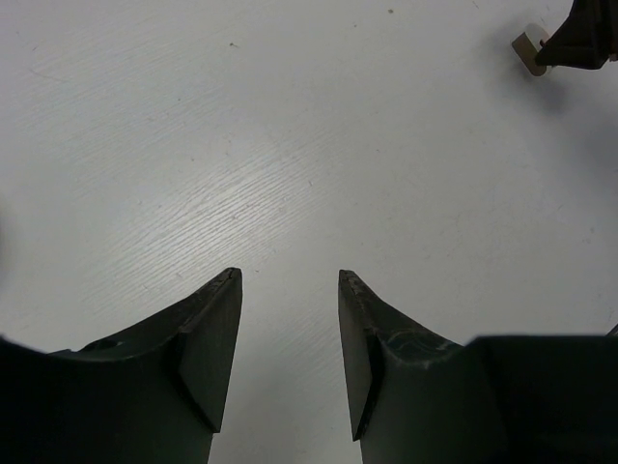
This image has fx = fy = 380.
The estimated depth of the spot at pixel 294,231 from the camera is forty centimetres.
The estimated depth of the spot at pixel 557,244 from the camera is forty-six centimetres.
The estimated depth of the spot at pixel 455,310 from the camera is forty-two centimetres.
The estimated depth of the spot at pixel 583,143 from the camera is fifty centimetres.
The estimated depth of the spot at pixel 63,146 from the camera is thirty-seven centimetres.
The estimated depth of the spot at pixel 290,417 from the camera is thirty-seven centimetres.
